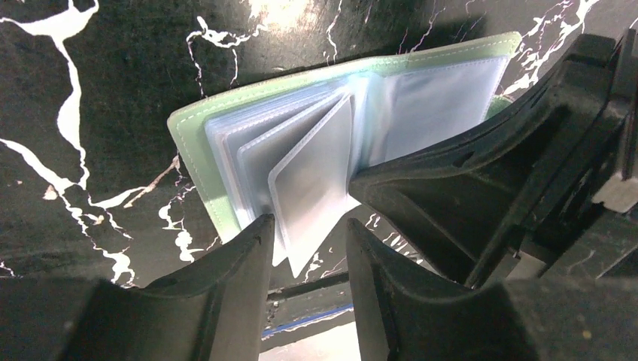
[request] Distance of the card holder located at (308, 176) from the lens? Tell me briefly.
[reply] The card holder located at (308, 176) has a depth from the camera of 15.4 centimeters.
